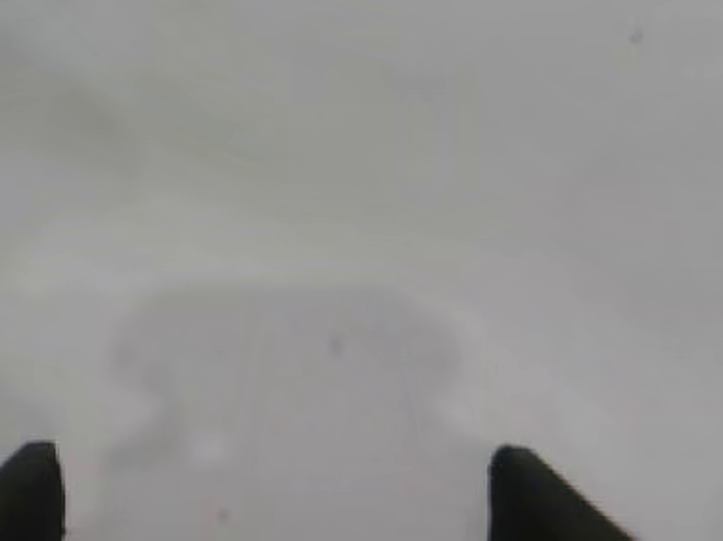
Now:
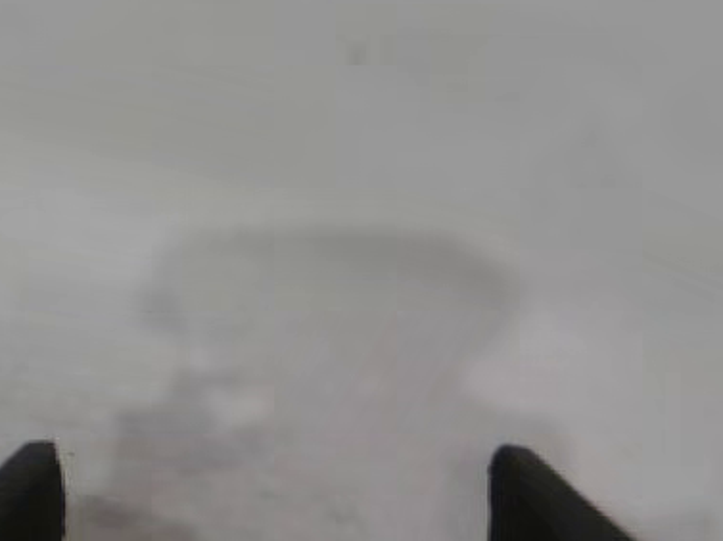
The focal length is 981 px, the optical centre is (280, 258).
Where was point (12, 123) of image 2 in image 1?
[9, 393]
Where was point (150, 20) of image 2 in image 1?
[142, 299]
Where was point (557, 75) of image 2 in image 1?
[511, 368]
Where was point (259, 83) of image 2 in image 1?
[241, 363]
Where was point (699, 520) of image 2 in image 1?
out of view
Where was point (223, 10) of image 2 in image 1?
[210, 292]
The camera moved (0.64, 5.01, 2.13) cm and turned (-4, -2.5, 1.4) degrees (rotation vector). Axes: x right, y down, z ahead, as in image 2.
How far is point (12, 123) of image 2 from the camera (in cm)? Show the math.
Match in image 1: (9, 393)
Lens distortion: small
With the camera's turn undone = (9, 393) rotated by (4, 2.5, -1.4) degrees = (59, 329)
Disparity in y = 329 - 123 = 206 px
Pixels from centre = 329 - 258 = 71 px
Depth = (focal length * move down - pixels from centre * move ahead) / disparity = (981 * 5.01 - 71 * 2.13) / 206 = (4914.81 - 151.23) / 206 = 4763.58 / 206 = 23.1 cm
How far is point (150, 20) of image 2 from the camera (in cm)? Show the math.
Match in image 1: (142, 299)
Lens distortion: small
With the camera's turn undone = (142, 299) rotated by (4, 2.5, -1.4) degrees = (186, 233)
Disparity in y = 233 - 20 = 213 px
Pixels from centre = 233 - 258 = -25 px
Depth = (focal length * move down - pixels from centre * move ahead) / disparity = (981 * 5.01 - (-25) * 2.13) / 213 = (4914.81 - (-53.25)) / 213 = 4968.06 / 213 = 23.3 cm
